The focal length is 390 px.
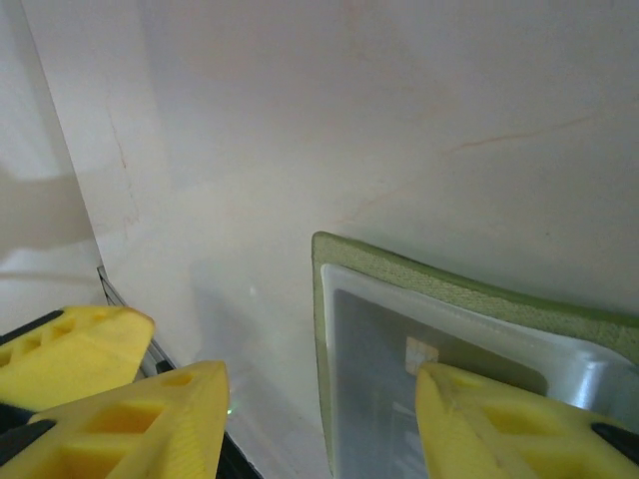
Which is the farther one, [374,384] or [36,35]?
[36,35]

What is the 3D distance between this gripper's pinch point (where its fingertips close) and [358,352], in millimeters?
29

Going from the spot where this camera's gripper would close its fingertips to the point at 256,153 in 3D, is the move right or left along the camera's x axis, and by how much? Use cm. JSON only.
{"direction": "left", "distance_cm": 2.4}

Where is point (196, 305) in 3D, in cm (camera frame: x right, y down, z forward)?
(-7.9, 4.3, 25.6)

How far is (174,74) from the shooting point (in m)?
0.174

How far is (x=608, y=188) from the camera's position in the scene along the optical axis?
0.066 meters

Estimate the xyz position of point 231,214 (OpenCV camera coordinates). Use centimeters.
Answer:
(-3.9, -1.1, 17.5)

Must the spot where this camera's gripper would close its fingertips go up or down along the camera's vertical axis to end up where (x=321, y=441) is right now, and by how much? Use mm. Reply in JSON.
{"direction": "down", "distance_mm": 60}

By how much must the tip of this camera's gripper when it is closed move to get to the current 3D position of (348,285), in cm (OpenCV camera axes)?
(0.8, -2.0, 2.2)

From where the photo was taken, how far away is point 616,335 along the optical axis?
6.8 cm

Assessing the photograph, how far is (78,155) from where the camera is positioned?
1.281 ft

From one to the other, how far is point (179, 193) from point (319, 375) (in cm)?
12.9

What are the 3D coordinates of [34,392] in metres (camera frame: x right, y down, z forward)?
(-0.108, 0.059, 0.148)

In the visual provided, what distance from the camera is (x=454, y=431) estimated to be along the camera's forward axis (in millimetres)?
70

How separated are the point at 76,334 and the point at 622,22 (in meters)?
0.182

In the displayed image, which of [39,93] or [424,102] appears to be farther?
[39,93]

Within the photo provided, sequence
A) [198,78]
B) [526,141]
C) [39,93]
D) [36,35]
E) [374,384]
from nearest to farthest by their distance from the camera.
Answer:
[526,141] < [374,384] < [198,78] < [36,35] < [39,93]

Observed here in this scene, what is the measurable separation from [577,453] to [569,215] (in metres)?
0.040

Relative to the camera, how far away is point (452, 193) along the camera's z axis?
89mm

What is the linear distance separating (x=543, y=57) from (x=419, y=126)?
0.092 feet

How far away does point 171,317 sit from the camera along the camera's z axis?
315 millimetres

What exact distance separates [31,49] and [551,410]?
536 millimetres

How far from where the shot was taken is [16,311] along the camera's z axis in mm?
484

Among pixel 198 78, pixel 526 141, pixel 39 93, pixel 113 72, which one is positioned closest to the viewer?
pixel 526 141

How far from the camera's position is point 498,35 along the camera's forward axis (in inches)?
2.80

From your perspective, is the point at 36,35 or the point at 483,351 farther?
the point at 36,35
